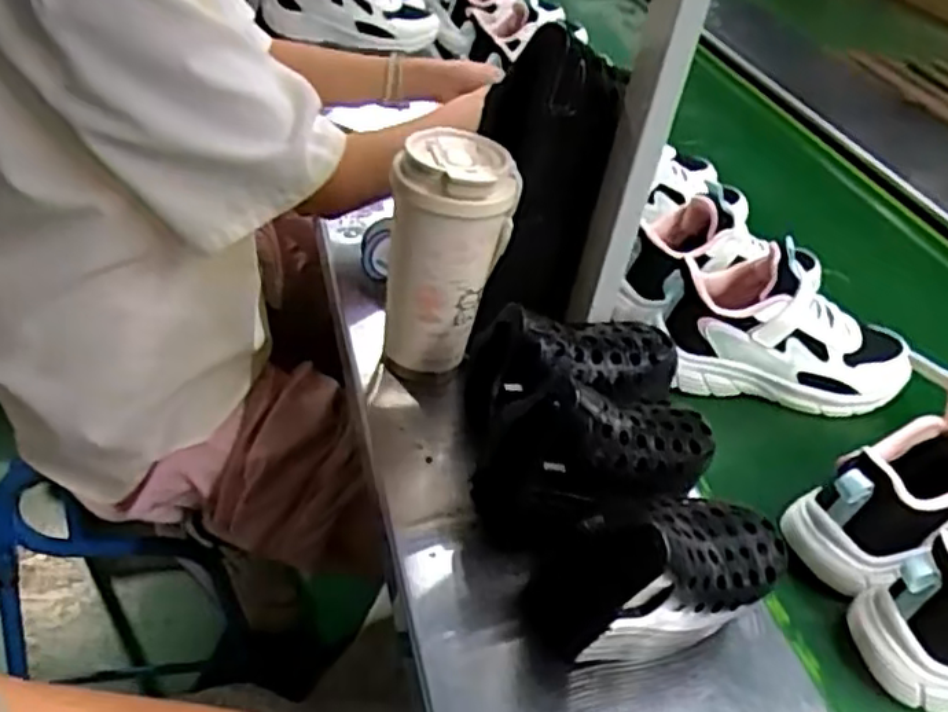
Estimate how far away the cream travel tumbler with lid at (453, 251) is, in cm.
63.2
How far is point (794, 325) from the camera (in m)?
0.703
